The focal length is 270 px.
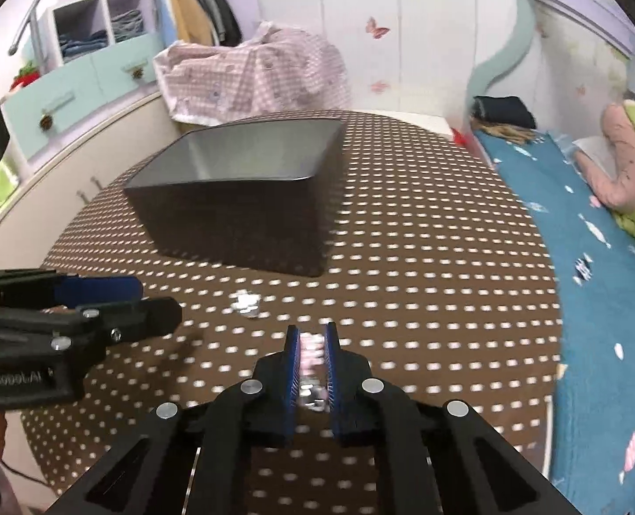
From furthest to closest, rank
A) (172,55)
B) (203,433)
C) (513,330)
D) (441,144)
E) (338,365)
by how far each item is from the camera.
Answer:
(172,55)
(441,144)
(513,330)
(338,365)
(203,433)

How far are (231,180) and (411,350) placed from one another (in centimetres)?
12.6

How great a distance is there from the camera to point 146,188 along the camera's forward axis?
14.6 centimetres

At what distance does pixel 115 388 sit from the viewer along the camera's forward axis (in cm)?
12.1

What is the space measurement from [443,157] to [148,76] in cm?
117.3

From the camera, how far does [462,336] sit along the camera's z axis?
0.427 ft

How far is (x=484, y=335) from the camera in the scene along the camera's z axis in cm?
12.8

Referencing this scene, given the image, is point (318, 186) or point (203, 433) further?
point (318, 186)

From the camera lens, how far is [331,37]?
111.9 centimetres

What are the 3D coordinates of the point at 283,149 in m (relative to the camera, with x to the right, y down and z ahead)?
(-0.020, -0.063, 0.149)

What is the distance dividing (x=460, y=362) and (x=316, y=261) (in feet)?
0.328

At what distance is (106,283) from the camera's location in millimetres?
125

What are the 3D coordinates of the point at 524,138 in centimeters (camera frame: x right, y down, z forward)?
(100.7, -59.3, 94.4)

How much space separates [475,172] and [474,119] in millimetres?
1188

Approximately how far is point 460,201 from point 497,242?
2.08 inches

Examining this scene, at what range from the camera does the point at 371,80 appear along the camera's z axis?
126.9 centimetres

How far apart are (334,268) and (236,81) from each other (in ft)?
2.780

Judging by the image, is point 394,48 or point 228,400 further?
point 394,48

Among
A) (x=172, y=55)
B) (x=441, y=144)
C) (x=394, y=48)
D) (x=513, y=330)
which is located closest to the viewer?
(x=513, y=330)

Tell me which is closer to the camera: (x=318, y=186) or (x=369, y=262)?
(x=318, y=186)

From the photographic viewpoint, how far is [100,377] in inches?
4.94

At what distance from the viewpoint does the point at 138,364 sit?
0.439 ft

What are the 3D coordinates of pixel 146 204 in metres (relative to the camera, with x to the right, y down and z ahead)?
(-0.116, -0.038, 0.157)
